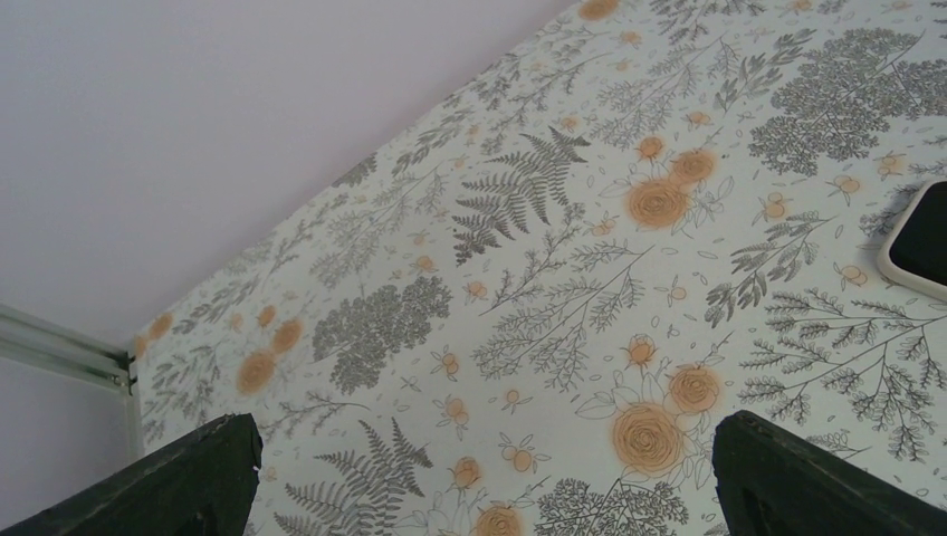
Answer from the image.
What is the lateral distance, with direction, from the gripper tips to the phone case at <896, 274>? Answer in m. Positive means right.
Answer: +0.239
Let me know the depth of the phone case at <896, 274>. Answer in m.
Answer: 0.277
